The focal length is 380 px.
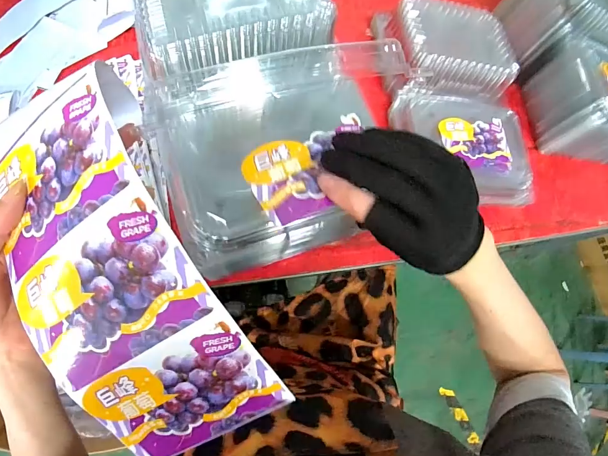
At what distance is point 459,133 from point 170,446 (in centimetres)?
46.5

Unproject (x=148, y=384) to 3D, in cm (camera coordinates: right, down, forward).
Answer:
(-8.3, 8.2, 17.8)

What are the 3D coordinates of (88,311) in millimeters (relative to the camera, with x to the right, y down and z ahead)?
(-107, 40, 164)

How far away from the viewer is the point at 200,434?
0.636 feet

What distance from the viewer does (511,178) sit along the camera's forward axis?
1.508 feet

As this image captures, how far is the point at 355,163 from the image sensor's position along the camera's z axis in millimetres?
252

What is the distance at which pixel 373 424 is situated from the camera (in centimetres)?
27.3

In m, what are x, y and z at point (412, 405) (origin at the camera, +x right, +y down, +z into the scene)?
(0.453, 0.726, 1.400)

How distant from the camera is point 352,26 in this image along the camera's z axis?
1.850ft

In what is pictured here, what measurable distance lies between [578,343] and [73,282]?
2091mm

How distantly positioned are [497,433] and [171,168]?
378 mm

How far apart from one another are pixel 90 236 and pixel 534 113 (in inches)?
25.70

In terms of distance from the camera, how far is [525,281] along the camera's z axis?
1.52m

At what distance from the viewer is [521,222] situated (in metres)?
0.50

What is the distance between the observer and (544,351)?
1.065 ft

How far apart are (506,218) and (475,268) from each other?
0.25 meters

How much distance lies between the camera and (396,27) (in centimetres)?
47.6

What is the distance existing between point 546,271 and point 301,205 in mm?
1834
